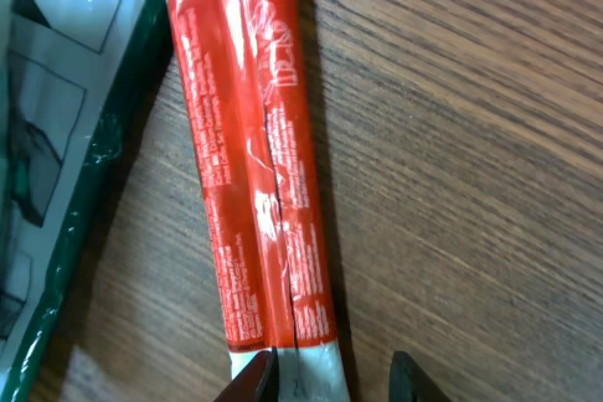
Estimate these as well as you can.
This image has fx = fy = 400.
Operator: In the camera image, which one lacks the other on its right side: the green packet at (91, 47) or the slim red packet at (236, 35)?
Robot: The slim red packet
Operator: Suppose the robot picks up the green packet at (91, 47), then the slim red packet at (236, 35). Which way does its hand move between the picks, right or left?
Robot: Right
